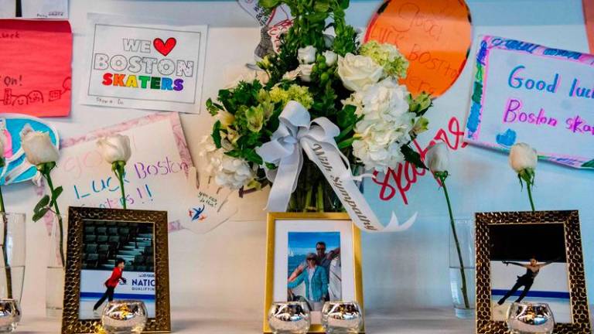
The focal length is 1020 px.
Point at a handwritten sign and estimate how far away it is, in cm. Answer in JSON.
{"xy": [141, 168], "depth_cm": 237.5}
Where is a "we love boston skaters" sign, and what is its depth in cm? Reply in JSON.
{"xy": [143, 65], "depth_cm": 240.1}
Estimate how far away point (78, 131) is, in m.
2.382
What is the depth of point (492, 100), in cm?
239.9
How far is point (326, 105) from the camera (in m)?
2.060
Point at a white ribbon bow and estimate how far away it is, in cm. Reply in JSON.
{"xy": [322, 158], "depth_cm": 204.8}
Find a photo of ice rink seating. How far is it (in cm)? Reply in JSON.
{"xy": [106, 258], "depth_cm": 198.6}
